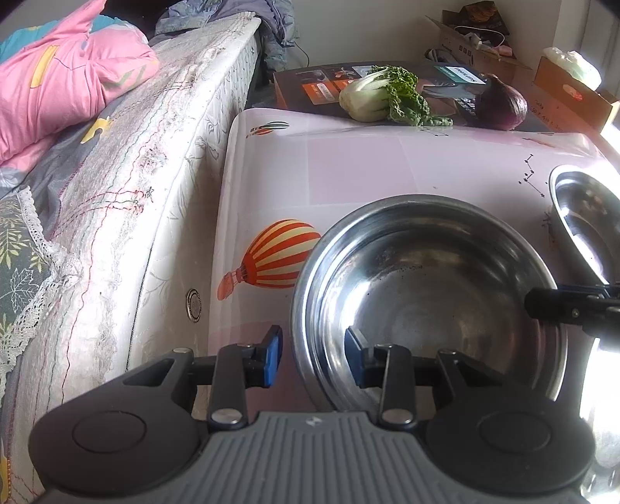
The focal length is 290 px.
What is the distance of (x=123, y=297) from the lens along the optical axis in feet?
0.618

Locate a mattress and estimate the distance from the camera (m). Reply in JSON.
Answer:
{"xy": [136, 186], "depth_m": 0.230}

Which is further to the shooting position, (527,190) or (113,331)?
(527,190)

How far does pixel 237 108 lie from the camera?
66.7 cm

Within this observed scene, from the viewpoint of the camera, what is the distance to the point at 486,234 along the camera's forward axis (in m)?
0.166

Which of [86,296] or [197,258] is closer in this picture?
[86,296]

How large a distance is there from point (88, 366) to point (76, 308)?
4.1 centimetres

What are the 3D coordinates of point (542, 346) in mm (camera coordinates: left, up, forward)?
(-133, -47, 123)

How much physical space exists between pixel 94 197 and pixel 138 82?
1.180ft

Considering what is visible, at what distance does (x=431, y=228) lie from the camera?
0.579ft

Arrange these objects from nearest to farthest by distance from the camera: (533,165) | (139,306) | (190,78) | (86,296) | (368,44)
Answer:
(86,296) < (139,306) < (533,165) < (190,78) < (368,44)

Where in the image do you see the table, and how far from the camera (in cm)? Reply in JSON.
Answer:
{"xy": [349, 167], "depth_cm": 27.4}

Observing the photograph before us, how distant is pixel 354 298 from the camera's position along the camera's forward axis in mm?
173

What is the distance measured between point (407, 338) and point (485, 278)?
6.9 centimetres

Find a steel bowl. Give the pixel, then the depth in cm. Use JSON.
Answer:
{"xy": [426, 295], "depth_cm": 17.8}

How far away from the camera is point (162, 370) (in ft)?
0.267

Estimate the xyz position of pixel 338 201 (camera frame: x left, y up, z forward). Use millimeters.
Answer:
(-23, 56, 249)

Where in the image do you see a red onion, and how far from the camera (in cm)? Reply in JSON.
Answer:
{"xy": [504, 103], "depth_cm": 33.9}

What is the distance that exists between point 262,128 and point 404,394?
35.6 centimetres

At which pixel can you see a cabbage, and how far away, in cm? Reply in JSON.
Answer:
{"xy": [380, 97], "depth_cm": 35.1}

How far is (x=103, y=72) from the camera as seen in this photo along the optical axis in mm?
318

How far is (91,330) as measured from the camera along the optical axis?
0.148 m
